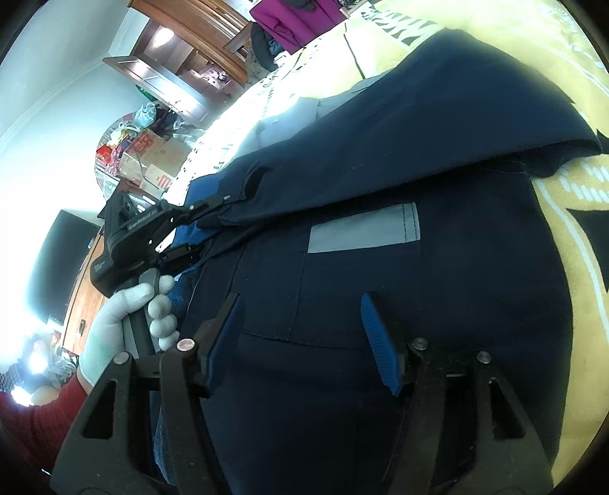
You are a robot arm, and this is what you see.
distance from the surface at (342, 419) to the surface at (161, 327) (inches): 7.1
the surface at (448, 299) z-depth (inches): 3.8
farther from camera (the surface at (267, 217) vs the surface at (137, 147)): surface at (137, 147)
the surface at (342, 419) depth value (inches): 3.7
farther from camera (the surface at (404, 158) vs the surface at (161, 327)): surface at (161, 327)
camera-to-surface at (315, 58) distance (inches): 19.1
